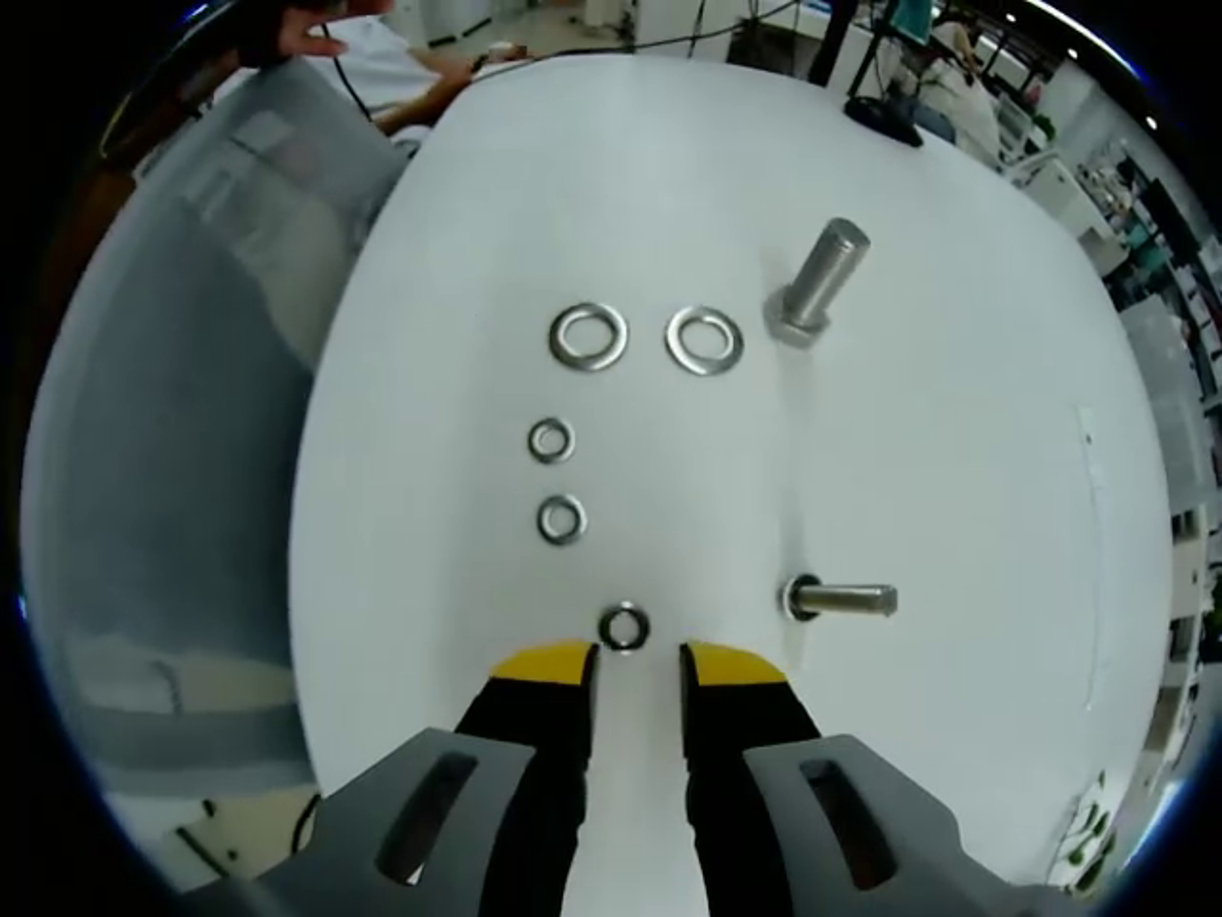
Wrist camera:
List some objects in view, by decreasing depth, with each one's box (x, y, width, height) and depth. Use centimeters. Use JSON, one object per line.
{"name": "metal washer", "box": [664, 306, 79, 70], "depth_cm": 17.5}
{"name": "metal washer", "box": [550, 302, 78, 71], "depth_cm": 16.9}
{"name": "silver metal bolt", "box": [766, 218, 105, 130], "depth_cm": 16.3}
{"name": "metal washer", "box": [527, 416, 48, 48], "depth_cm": 16.0}
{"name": "silver metal bolt", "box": [781, 575, 116, 48], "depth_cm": 13.6}

